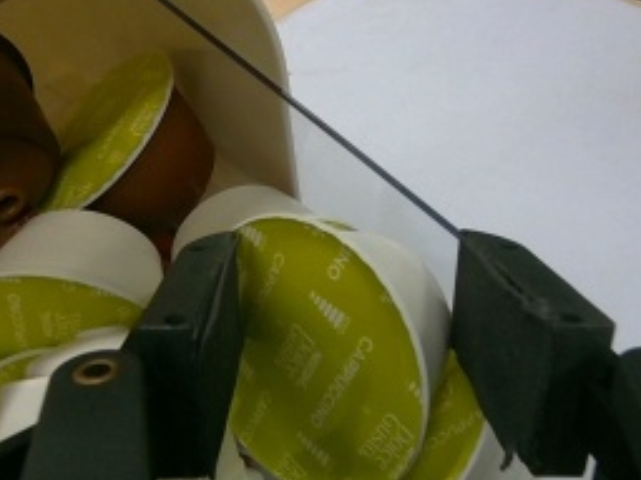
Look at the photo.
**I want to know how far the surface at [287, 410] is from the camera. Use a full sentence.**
The distance from the camera to the surface at [287, 410] is 94 mm.

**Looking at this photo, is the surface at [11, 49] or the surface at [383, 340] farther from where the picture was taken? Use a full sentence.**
Between the surface at [11, 49] and the surface at [383, 340], the one lying at greater depth is the surface at [11, 49].

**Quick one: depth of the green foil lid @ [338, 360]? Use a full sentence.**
Seen from the camera, the green foil lid @ [338, 360] lies at a depth of 89 mm.

